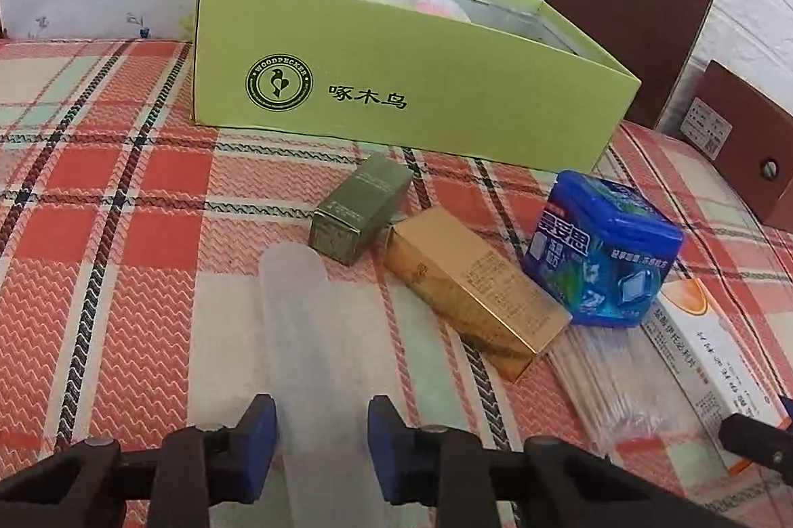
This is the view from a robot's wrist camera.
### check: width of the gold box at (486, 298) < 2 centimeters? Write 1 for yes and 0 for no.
0

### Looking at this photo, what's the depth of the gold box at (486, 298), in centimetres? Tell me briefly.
Seen from the camera, the gold box at (486, 298) lies at a depth of 19.2 centimeters.

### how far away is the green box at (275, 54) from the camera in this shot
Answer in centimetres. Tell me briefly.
The green box at (275, 54) is at a depth of 24.4 centimeters.

